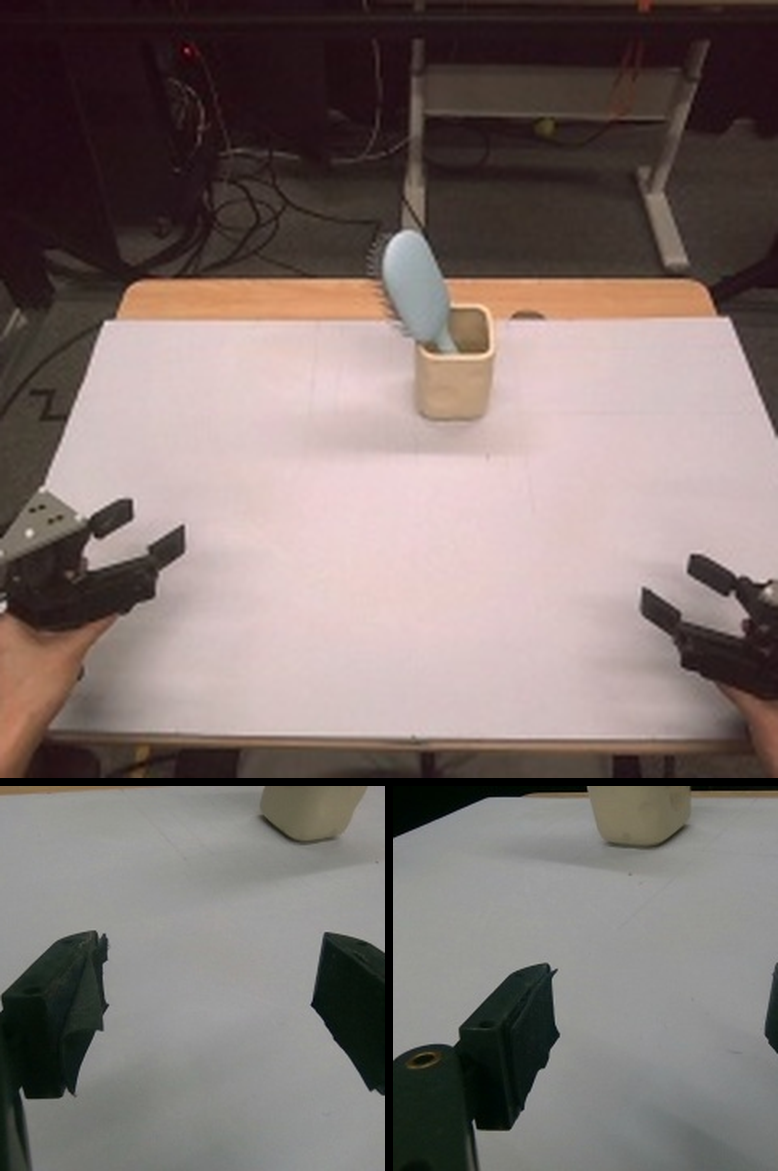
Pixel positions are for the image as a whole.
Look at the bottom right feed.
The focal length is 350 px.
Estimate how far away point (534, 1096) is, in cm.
15.2
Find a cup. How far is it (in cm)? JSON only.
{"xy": [639, 812], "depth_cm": 31.2}
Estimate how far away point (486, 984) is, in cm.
22.0
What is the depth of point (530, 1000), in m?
0.081
